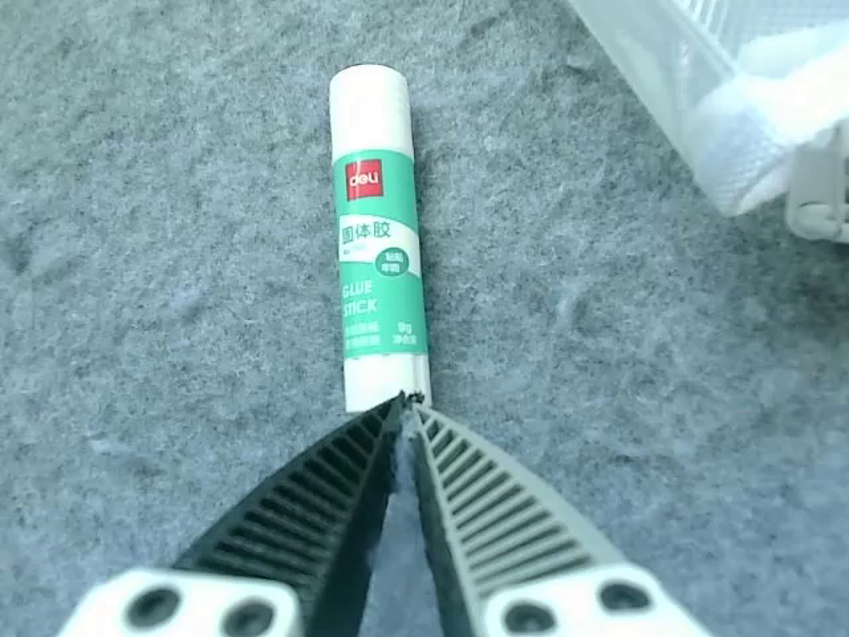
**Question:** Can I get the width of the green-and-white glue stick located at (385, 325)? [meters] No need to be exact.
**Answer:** approximately 0.02 m

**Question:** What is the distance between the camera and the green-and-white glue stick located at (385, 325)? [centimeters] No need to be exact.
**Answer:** approximately 13 cm

